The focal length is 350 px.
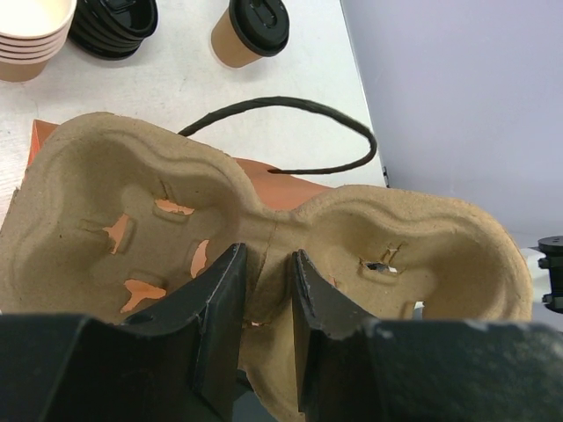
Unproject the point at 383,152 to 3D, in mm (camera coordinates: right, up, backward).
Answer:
(236, 143, -788)

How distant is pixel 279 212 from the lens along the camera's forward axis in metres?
0.143

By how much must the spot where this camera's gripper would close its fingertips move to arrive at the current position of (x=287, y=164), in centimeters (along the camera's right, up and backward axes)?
(1.7, 10.0, -42.4)

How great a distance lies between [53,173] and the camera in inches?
5.72

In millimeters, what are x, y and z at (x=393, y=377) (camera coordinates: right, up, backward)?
(10, -14, -30)

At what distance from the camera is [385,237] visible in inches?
5.68

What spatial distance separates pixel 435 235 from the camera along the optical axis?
0.138 metres

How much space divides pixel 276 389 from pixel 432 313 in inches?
3.15

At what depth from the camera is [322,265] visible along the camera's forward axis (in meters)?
0.159

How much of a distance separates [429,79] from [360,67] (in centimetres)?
16.2

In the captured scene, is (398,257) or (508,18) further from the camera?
(508,18)

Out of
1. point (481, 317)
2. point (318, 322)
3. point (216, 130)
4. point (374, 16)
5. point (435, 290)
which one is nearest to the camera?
point (318, 322)

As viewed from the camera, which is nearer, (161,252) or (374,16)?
(161,252)

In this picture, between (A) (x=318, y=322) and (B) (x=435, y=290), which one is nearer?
(A) (x=318, y=322)

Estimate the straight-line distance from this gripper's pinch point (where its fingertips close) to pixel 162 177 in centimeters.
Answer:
5.7

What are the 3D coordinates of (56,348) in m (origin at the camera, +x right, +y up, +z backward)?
(-0.021, -0.012, -0.032)

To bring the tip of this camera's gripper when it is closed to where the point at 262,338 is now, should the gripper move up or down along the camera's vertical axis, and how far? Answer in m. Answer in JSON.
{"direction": "down", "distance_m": 0.036}

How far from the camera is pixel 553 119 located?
53.9cm

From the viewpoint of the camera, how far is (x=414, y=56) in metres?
0.663

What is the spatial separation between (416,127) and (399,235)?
25.39 inches

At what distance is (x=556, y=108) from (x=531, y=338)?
26.36 inches

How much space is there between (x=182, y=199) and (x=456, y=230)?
4.75 inches

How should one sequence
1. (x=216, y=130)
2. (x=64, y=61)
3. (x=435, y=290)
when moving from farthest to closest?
(x=216, y=130) → (x=64, y=61) → (x=435, y=290)

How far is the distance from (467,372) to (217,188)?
132 millimetres

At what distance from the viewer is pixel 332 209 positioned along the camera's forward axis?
142 mm

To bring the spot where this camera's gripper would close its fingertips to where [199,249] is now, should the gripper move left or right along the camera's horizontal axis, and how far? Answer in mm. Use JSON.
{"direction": "left", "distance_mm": 38}

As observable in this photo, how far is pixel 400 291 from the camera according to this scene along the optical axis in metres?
0.164
